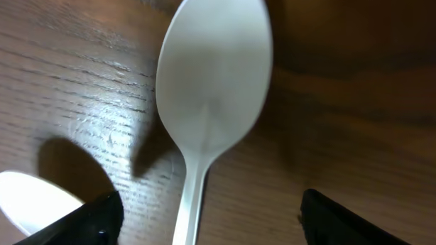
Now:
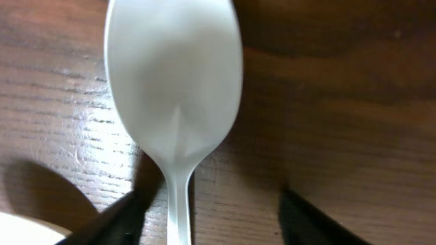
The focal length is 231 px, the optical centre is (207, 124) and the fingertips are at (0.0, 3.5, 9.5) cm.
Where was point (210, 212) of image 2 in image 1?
[216, 204]
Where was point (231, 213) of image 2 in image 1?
[234, 206]
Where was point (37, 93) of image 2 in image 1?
[87, 79]
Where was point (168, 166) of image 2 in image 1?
[191, 156]
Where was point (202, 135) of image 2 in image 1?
[225, 131]
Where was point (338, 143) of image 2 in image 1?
[336, 152]
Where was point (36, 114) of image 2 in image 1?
[81, 97]
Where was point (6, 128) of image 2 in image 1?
[52, 107]
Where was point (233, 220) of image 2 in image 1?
[234, 213]
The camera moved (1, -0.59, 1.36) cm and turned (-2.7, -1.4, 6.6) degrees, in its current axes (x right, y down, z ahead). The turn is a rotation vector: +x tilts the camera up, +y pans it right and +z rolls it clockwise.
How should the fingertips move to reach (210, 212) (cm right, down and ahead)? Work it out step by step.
Match in image 1: (216, 204)
Lens distortion: small
With the camera's turn undone = (216, 204) rotated by (2.7, 1.4, -6.6) degrees = (230, 190)
Disparity in y = 190 − 212 = -22 px
Pixels from centre = 190 − 124 = 66 px
Depth = (focal length × move down − pixels from centre × move ahead) / disparity = (231 × (-0.59) − 66 × 1.36) / (-22) = (-136.29 − 89.76) / (-22) = -226.05 / (-22) = 10.3 cm
Right of the camera = (x − centre x) × depth / focal length = (210 − 207) × 10.3 / 231 = 0.1 cm
Down from the camera = (y − centre y) × depth / focal length = (212 − 124) × 10.3 / 231 = 3.9 cm
From the fingertips = (right, down, depth) − fingertips = (0.1, 3.9, 10.3) − (0.0, 3.5, 9.5) = (0.1, 0.4, 0.8) cm
Would closing now pinch that exact spot? maybe
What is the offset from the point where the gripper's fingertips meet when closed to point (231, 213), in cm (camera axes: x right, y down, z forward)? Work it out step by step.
Match in image 1: (234, 206)
Lens distortion: small
With the camera's turn undone = (234, 206) rotated by (2.7, 1.4, -6.6) degrees = (248, 190)
Disparity in y = 190 − 213 = -23 px
Pixels from centre = 190 − 124 = 66 px
Depth = (focal length × move down − pixels from centre × move ahead) / disparity = (231 × (-0.59) − 66 × 1.36) / (-23) = (-136.29 − 89.76) / (-23) = -226.05 / (-23) = 9.8 cm
Right of the camera = (x − centre x) × depth / focal length = (231 − 207) × 9.8 / 231 = 1.0 cm
Down from the camera = (y − centre y) × depth / focal length = (213 − 124) × 9.8 / 231 = 3.8 cm
From the fingertips = (right, down, depth) − fingertips = (1.0, 3.8, 9.8) − (0.0, 3.5, 9.5) = (1.0, 0.3, 0.3) cm
Would closing now pinch that exact spot? yes
